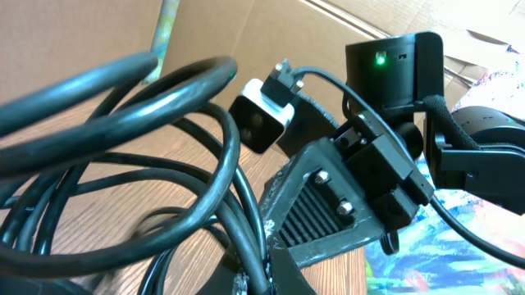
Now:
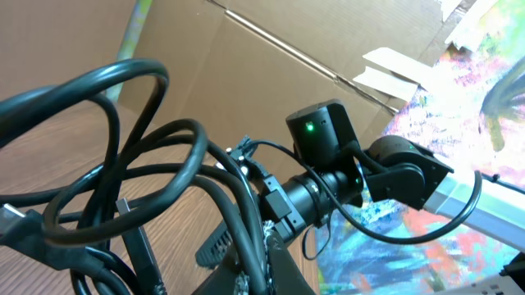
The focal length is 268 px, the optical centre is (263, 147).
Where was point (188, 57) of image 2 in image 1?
[225, 31]
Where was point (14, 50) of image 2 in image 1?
[50, 28]
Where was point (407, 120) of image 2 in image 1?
[488, 93]
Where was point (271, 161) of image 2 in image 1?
hidden
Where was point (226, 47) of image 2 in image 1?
[266, 16]
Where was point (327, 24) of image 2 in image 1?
out of view
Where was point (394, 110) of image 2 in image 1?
[471, 80]
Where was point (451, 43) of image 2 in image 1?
out of view
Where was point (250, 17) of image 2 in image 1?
out of view
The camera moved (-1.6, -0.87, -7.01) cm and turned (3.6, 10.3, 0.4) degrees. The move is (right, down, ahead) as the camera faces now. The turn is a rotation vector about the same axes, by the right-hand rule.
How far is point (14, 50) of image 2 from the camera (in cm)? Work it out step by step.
In image 1: (50, 28)
Lens distortion: small
Without the rotation = (50, 28) rotated by (-3.6, -10.3, -0.4) degrees = (-36, 30)
Shift in x = -36 - 14 = -50 px
Pixels from centre = -36 - 263 = -299 px
Depth = (focal length * move right - pixels from centre * move ahead) / shift = (268 * (-1.6) - (-299) * (-7.01)) / (-50) = (-428.8 - 2095.99) / (-50) = -2524.79 / (-50) = 50.5 cm
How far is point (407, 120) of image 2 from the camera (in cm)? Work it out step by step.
In image 1: (488, 93)
Lens distortion: small
Without the rotation = (488, 93) rotated by (-3.6, -10.3, -0.4) degrees = (414, 114)
Shift in x = 414 - 407 = 7 px, too small to triangulate
Depth ~ 82.8 cm
